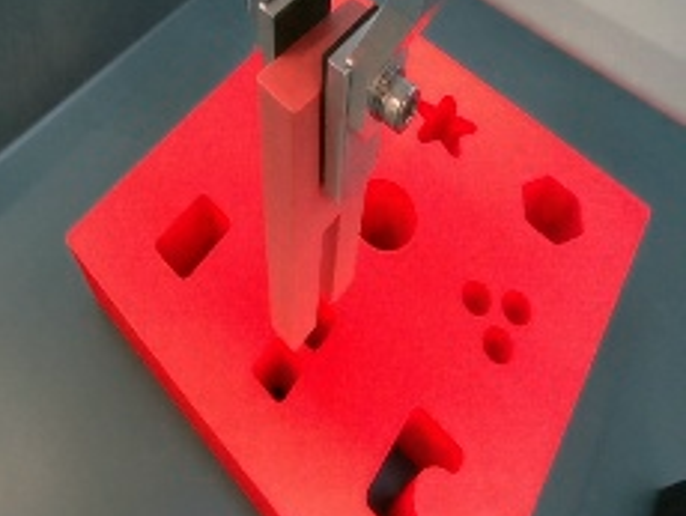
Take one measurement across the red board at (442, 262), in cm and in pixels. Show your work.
Actual size ~ 23.0 cm
Edge pixels: (234, 470), (561, 144)
Apparent size = sqrt((561 - 234)**2 + (470 - 144)**2) = 462 px
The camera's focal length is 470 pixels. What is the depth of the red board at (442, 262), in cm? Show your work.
Distance = focal length * actual size / apparent size = 470 * 23.0 / 462 = 23.4 cm
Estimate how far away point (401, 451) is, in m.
0.245
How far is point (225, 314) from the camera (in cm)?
22.1
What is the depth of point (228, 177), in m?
0.254
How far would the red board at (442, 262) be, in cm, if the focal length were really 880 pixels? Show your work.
Distance = focal length * actual size / apparent size = 880 * 23.0 / 462 = 43.8 cm
